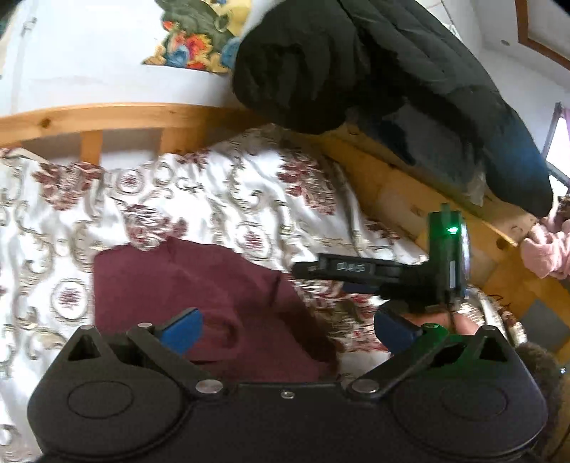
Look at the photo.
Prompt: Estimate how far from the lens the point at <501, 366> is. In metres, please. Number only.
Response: 0.054

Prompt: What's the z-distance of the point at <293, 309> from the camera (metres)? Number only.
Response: 0.346

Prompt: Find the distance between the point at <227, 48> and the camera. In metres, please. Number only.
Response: 0.523

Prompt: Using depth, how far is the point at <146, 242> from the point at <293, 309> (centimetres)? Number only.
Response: 23.2

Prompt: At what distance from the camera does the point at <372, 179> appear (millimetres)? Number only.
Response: 582

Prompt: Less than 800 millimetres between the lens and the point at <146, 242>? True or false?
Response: true

